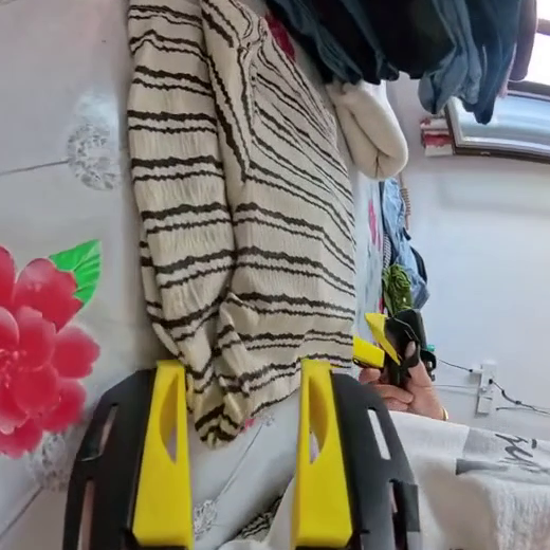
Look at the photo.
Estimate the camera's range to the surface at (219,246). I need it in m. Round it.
0.18 meters.
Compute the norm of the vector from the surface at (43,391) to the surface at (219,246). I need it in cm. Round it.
Looks like 12 centimeters.
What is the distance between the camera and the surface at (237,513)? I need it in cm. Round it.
Roughly 20 centimeters from the viewpoint.
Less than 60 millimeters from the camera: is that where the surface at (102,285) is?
Nope.
